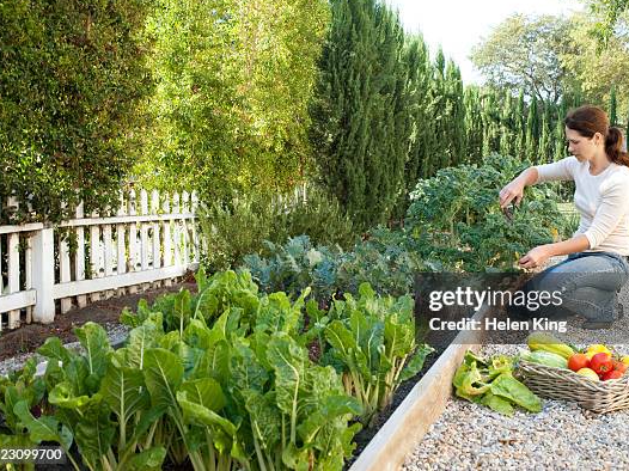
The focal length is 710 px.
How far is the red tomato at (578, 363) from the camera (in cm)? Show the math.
Edge pixels: (567, 362), (589, 362)
Actual size ≈ 11.4 cm
Size in pixels = 589 − 567 = 22 px
Depth = focal length × actual size ÷ size in pixels = 710 × 11.4 ÷ 22 = 367.9 cm
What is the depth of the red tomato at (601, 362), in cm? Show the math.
Edge pixels: (589, 363), (613, 363)
Actual size ≈ 12.1 cm
Size in pixels = 613 − 589 = 24 px
Depth = focal length × actual size ÷ size in pixels = 710 × 12.1 ÷ 24 = 358.0 cm
